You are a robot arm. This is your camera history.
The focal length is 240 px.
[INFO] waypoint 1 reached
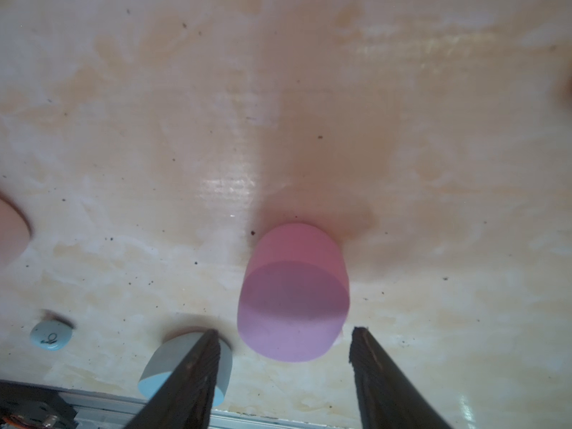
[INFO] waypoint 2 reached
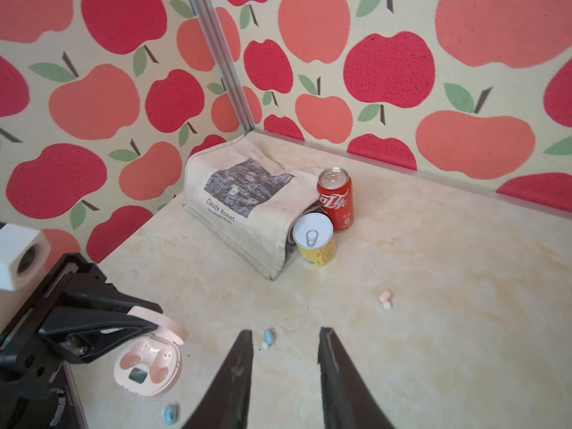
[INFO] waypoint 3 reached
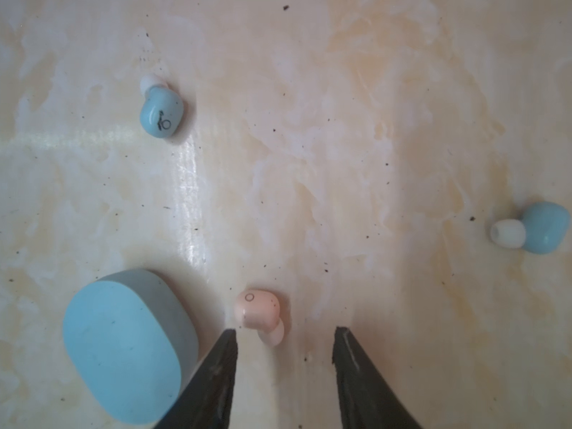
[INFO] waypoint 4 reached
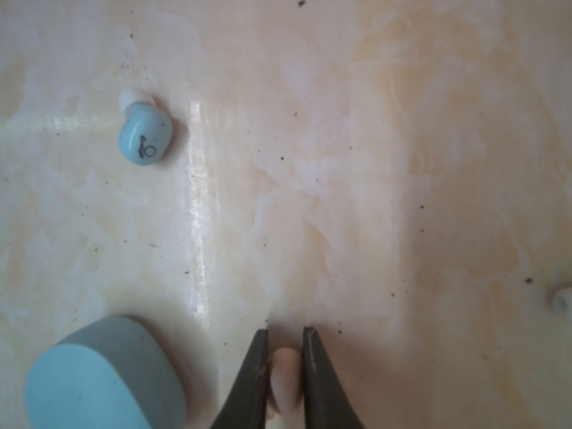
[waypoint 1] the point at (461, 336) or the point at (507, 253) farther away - The point at (461, 336)
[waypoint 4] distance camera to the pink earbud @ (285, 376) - 0.087 meters
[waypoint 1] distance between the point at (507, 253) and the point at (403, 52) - 0.084 meters
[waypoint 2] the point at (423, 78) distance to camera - 0.456 meters
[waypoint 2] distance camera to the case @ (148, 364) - 0.207 meters
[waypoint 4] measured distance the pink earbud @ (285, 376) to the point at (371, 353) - 0.036 meters
